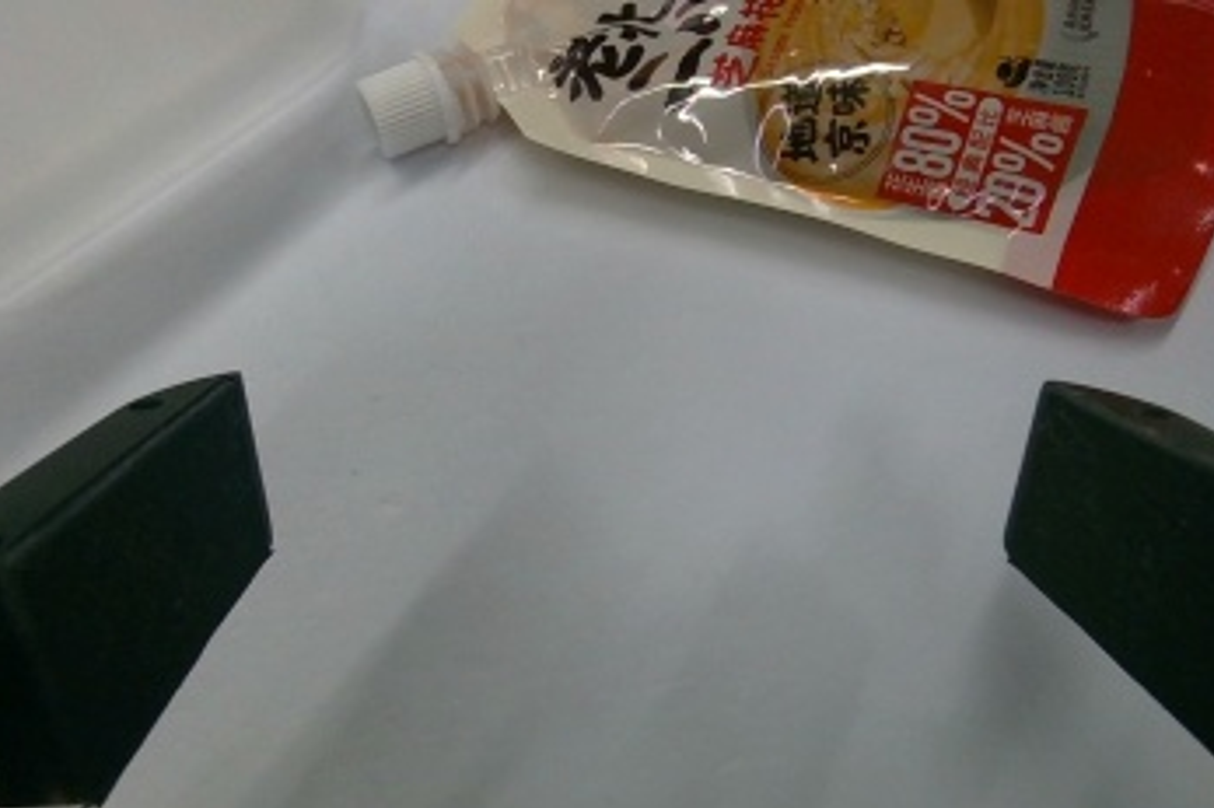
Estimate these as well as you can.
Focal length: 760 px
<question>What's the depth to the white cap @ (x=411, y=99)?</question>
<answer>Approximately 16.1 cm.</answer>
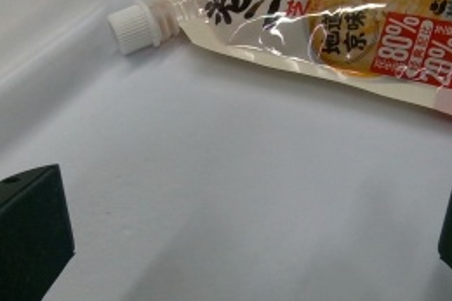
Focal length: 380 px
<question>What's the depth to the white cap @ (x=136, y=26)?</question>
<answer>Approximately 15.9 cm.</answer>
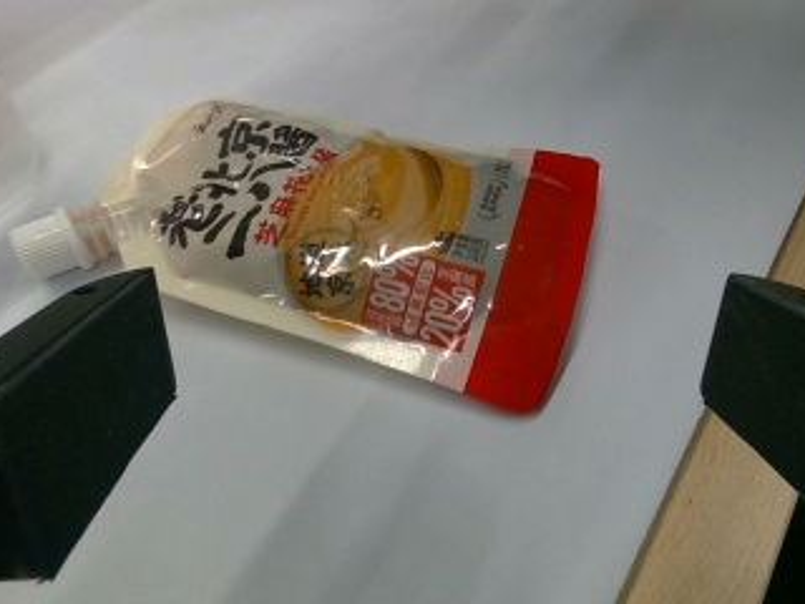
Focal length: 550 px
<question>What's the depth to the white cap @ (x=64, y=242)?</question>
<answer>Approximately 16.4 cm.</answer>
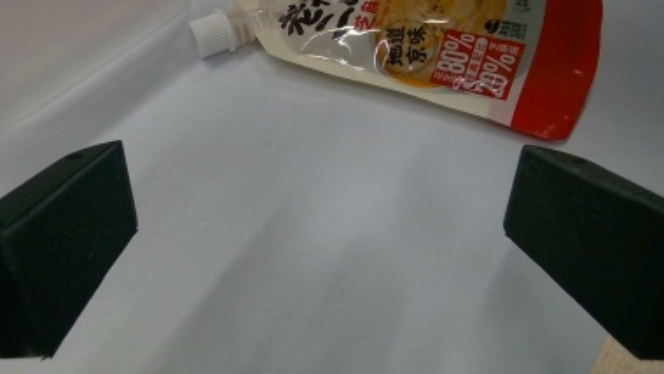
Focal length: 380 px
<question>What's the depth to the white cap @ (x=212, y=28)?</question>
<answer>Approximately 17.3 cm.</answer>
